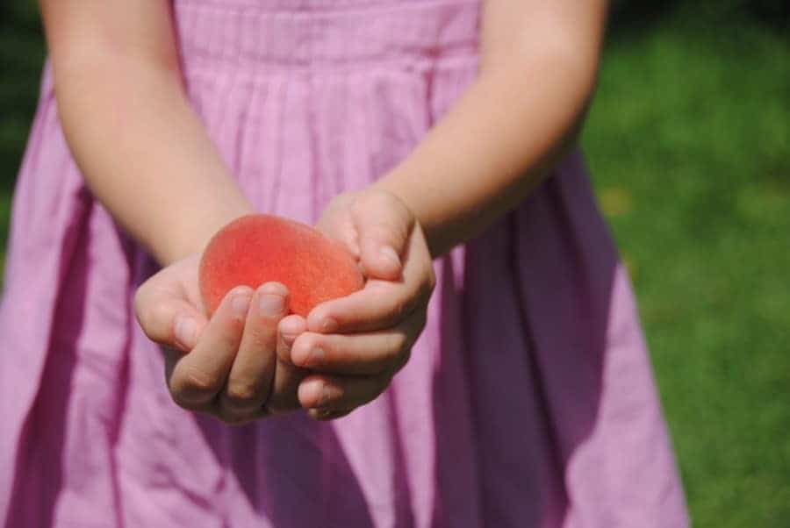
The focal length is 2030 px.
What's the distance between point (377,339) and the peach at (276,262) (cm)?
Straight line: 4.9 centimeters.
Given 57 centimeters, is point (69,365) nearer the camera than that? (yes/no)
No
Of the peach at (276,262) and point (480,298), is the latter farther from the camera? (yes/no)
Yes
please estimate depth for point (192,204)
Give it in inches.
31.8 inches from the camera.
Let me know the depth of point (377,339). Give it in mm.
It's 731 millimeters away.
